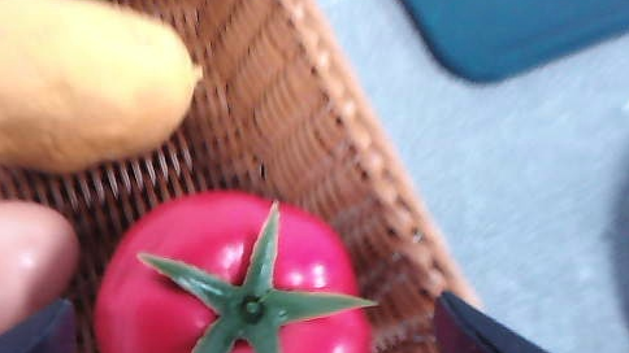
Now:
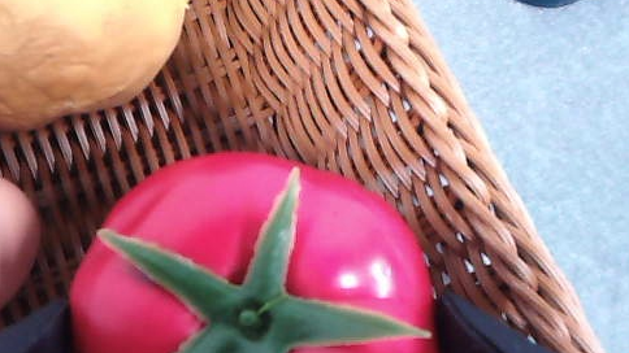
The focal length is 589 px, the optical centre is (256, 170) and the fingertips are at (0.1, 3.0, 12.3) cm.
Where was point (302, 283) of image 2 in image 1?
[284, 281]
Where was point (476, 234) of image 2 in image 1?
[404, 253]
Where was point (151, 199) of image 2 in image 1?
[166, 225]
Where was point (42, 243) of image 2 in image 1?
[79, 258]
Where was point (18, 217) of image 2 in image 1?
[64, 237]
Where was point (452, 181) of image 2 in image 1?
[387, 213]
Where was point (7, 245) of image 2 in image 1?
[54, 258]
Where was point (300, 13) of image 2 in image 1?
[281, 91]
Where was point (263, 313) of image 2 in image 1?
[260, 304]
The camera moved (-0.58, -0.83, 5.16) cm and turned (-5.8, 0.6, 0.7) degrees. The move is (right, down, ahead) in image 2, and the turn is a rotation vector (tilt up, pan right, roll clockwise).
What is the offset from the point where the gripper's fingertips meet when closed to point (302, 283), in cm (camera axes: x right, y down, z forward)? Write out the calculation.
Same point in image 1: (284, 281)
Lens distortion: small
Corrected for the turn = (284, 281) rotated by (5.8, -0.6, -0.7) degrees = (278, 220)
Disparity in y = 220 - 283 = -63 px
Pixels from centre = 220 - 170 = 50 px
Depth = (focal length * move down - pixels from centre * move ahead) / disparity = (589 * (-0.83) - 50 * 5.16) / (-63) = (-488.87 - 258) / (-63) = -746.87 / (-63) = 11.9 cm
Right of the camera = (x - centre x) * depth / focal length = (302 - 256) * 11.9 / 589 = 0.9 cm
Down from the camera = (y - centre y) * depth / focal length = (283 - 170) * 11.9 / 589 = 2.3 cm
From the fingertips = (right, down, depth) - fingertips = (0.9, 2.3, 11.9) - (0.1, 3.0, 12.3) = (0.8, -0.7, -0.4) cm
Between the fingers? yes
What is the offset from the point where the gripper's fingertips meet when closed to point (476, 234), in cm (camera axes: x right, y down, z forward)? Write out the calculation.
Same point in image 1: (404, 253)
Lens distortion: small
Corrected for the turn = (404, 253) rotated by (5.8, -0.6, -0.7) degrees = (397, 191)
Disparity in x = 397 - 476 = -79 px
Pixels from centre = 397 - 256 = 141 px
Depth = (focal length * move right - pixels from centre * move ahead) / disparity = (589 * (-0.58) - 141 * 5.16) / (-79) = (-341.62 - 727.56) / (-79) = -1069.18 / (-79) = 13.5 cm
Right of the camera = (x - centre x) * depth / focal length = (476 - 256) * 13.5 / 589 = 5.0 cm
Down from the camera = (y - centre y) * depth / focal length = (234 - 170) * 13.5 / 589 = 1.5 cm
From the fingertips = (right, down, depth) - fingertips = (5.0, 1.5, 13.5) - (0.1, 3.0, 12.3) = (4.9, -1.5, 1.2) cm
Between the fingers? no
